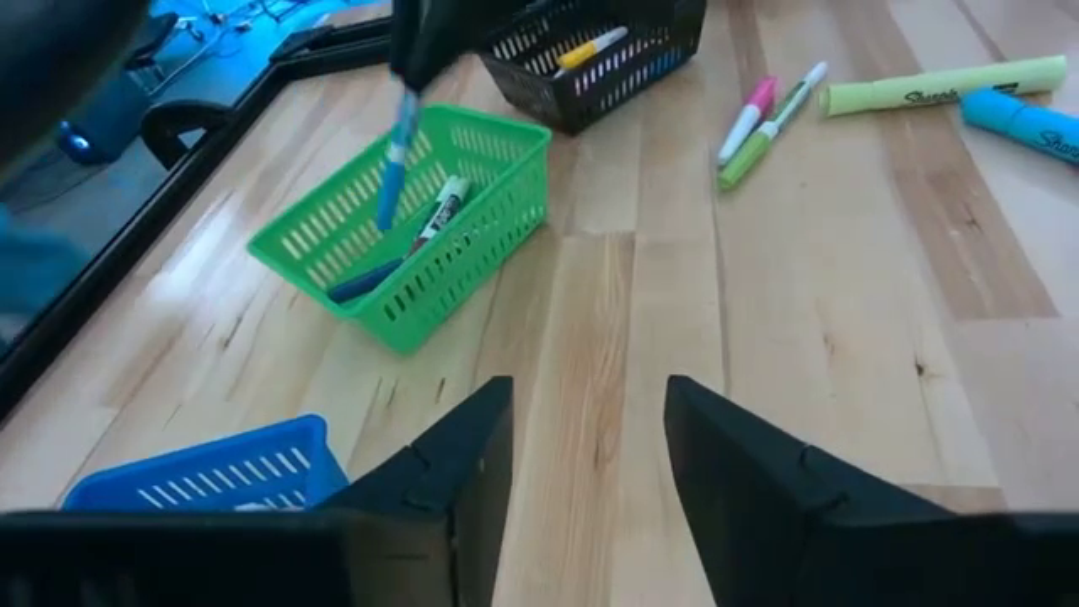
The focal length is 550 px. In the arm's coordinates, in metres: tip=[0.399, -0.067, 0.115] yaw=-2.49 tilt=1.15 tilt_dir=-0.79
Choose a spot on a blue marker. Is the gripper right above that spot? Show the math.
Blue marker: at (1039, 127)
Going straight down, the gripper lands at: (668, 594)
Offset right in the picture ≈ 0.219 m
Offset up in the picture ≈ 0.191 m
Picture right, in the arm's axes = (cos(yaw), sin(yaw)) = (cos(-2.49), sin(-2.49)) = (-0.795, -0.606)
Picture up, in the arm's axes = (-sin(yaw), cos(yaw)) = (0.606, -0.795)
Move = offset right * picture right + offset up * picture up = 0.219 * (-0.795, -0.606) + 0.191 * (0.606, -0.795) = (-0.058, -0.285) m
New position = tip + move = (0.399, -0.067) + (-0.058, -0.285) = (0.341, -0.352) m
Distance to move = sqrt((-0.058)^2 + (-0.285)^2) = 0.291 m
Lined up (within 0.02 m)? 0.291 >= 0.02, so no
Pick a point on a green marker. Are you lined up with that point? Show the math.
Green marker: at (759, 144)
Going straight down, the gripper lands at: (668, 594)
Offset right in the picture ≈ 0.094 m
Offset up in the picture ≈ 0.232 m
Picture right, in the arm's axes = (cos(yaw), sin(yaw)) = (cos(-2.49), sin(-2.49)) = (-0.795, -0.606)
Picture up, in the arm's axes = (-sin(yaw), cos(yaw)) = (0.606, -0.795)
Move = offset right * picture right + offset up * picture up = 0.094 * (-0.795, -0.606) + 0.232 * (0.606, -0.795) = (0.066, -0.241) m
New position = tip + move = (0.399, -0.067) + (0.066, -0.241) = (0.465, -0.308) m
Distance to move = sqrt(0.066^2 + (-0.241)^2) = 0.250 m
Lined up (within 0.02 m)? 0.250 >= 0.02, so no
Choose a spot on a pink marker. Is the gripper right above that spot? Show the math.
Pink marker: at (759, 107)
Going straight down, the gripper lands at: (668, 594)
Offset right in the picture ≈ 0.105 m
Offset up in the picture ≈ 0.267 m
Picture right, in the arm's axes = (cos(yaw), sin(yaw)) = (cos(-2.49), sin(-2.49)) = (-0.795, -0.606)
Picture up, in the arm's axes = (-sin(yaw), cos(yaw)) = (0.606, -0.795)
Move = offset right * picture right + offset up * picture up = 0.105 * (-0.795, -0.606) + 0.267 * (0.606, -0.795) = (0.078, -0.276) m
New position = tip + move = (0.399, -0.067) + (0.078, -0.276) = (0.477, -0.343) m
Distance to move = sqrt(0.078^2 + (-0.276)^2) = 0.287 m
Lined up (within 0.02 m)? 0.287 >= 0.02, so no
